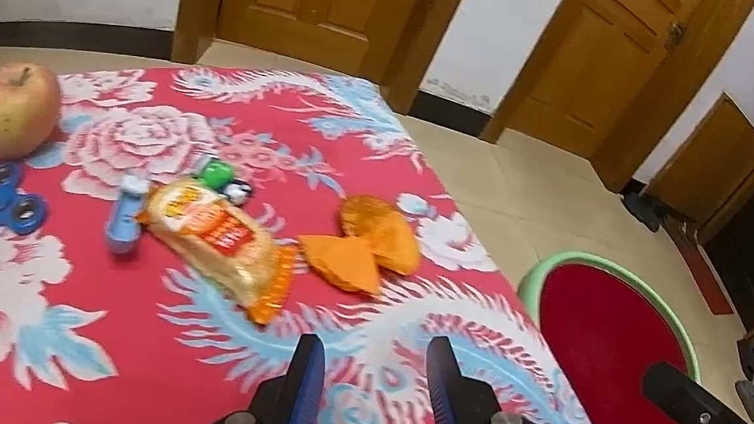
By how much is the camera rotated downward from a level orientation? About 41°
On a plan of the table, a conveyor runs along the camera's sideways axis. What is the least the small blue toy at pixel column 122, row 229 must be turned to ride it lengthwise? About 77°
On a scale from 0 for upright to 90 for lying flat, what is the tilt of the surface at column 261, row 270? About 55°
